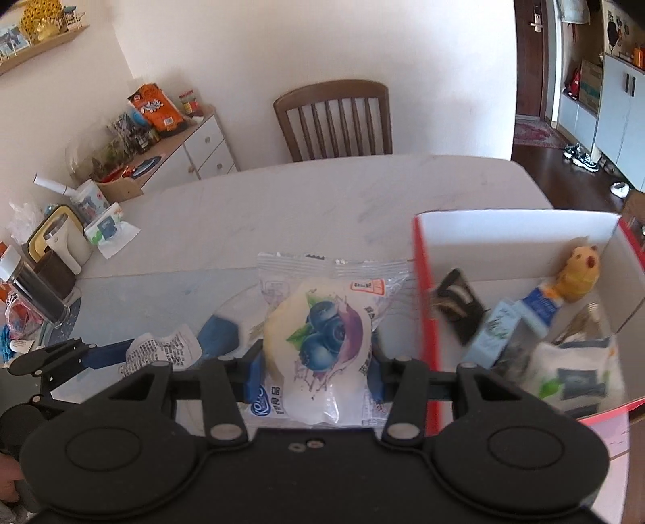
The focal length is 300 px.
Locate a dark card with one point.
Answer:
[458,306]

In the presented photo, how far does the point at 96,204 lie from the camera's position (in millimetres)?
696

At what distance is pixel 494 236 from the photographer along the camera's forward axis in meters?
0.281

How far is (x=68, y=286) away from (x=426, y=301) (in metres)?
0.746

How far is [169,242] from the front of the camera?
54.7 cm

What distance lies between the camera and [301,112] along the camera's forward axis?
3.534ft

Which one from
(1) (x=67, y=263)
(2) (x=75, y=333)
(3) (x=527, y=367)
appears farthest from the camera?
(1) (x=67, y=263)

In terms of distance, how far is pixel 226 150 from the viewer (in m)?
1.238

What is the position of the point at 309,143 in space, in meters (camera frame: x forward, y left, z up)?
(1.183, 0.029, 0.559)

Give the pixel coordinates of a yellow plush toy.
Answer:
(578, 270)

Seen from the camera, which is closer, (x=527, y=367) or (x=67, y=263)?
(x=527, y=367)

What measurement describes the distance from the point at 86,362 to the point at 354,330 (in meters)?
0.231

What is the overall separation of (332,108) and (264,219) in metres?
0.803

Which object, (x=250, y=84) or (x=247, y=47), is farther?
(x=250, y=84)

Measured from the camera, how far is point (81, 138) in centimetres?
73.2

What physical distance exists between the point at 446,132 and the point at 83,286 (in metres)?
1.348

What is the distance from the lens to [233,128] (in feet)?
3.906

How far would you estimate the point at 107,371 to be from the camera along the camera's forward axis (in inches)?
14.63

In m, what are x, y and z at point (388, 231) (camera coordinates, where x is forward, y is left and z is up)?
(0.430, -0.105, 0.065)

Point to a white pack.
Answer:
(572,371)

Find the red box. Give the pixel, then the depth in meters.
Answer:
(427, 323), 0.221 meters

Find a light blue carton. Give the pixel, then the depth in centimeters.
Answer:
(496,331), 25.6 centimeters

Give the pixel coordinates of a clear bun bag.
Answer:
(319,335)
